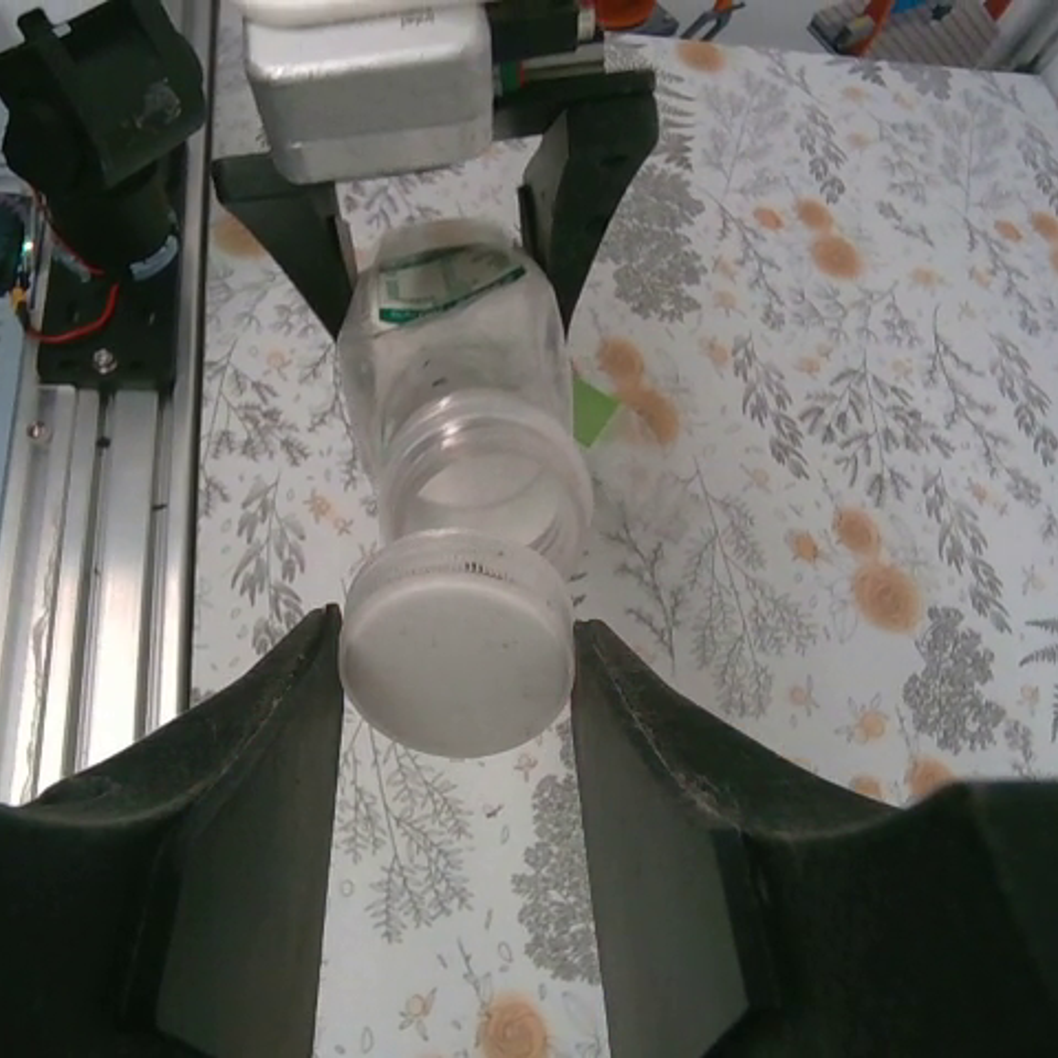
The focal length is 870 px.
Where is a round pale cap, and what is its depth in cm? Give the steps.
Position in the image: (452, 657)
Edge pixels: (457, 530), (457, 757)
Span in pixels = 757 - 530 = 227 px
Real span ≈ 3.9 cm
Depth = focal length · real span / span in pixels = 870 · 3.9 / 227 = 14.9 cm
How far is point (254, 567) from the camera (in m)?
0.44
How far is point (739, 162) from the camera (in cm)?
64.3
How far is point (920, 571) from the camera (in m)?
0.50
